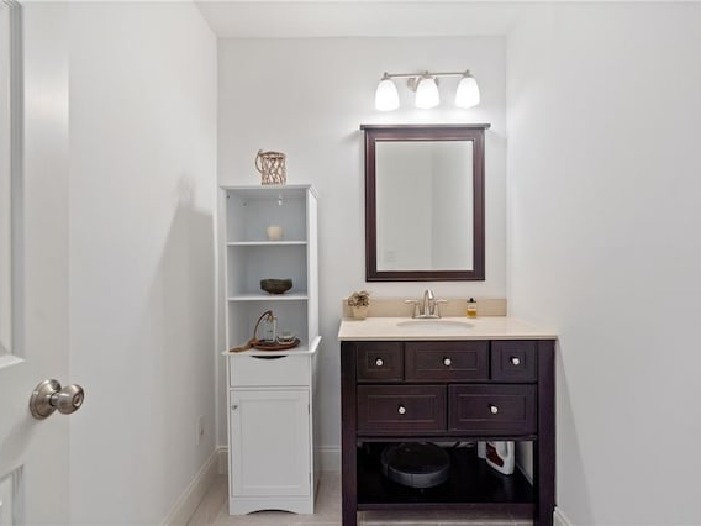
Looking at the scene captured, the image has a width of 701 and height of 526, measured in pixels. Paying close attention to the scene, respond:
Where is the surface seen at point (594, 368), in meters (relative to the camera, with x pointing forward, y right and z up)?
(1.38, 0.87, -0.38)

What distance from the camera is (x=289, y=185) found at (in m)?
1.85

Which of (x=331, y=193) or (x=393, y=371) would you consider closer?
(x=393, y=371)

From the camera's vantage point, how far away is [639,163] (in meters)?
1.15

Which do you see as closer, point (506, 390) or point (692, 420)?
point (692, 420)

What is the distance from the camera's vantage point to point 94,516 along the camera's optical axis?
3.93 feet

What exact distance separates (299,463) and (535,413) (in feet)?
3.56

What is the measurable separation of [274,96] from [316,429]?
1.87 meters

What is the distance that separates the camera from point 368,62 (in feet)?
7.39

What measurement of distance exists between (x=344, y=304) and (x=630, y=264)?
4.55ft

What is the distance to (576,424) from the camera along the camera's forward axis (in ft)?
4.90

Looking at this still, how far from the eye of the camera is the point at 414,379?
166 cm

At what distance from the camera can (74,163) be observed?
1.14m

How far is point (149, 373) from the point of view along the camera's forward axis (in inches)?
59.6

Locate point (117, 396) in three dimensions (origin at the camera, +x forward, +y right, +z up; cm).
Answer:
(131, -77, -44)

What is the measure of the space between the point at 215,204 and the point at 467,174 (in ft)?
4.78

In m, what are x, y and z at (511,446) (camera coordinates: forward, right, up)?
(1.89, 0.78, -0.89)

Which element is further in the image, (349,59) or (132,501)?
(349,59)

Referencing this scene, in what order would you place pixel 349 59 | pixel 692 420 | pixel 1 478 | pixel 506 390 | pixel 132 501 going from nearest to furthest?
pixel 1 478 < pixel 692 420 < pixel 132 501 < pixel 506 390 < pixel 349 59

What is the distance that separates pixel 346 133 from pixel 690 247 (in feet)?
5.62

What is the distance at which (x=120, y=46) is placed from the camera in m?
1.35

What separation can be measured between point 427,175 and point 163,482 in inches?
76.8

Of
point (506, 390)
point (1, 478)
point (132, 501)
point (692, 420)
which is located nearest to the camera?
point (1, 478)
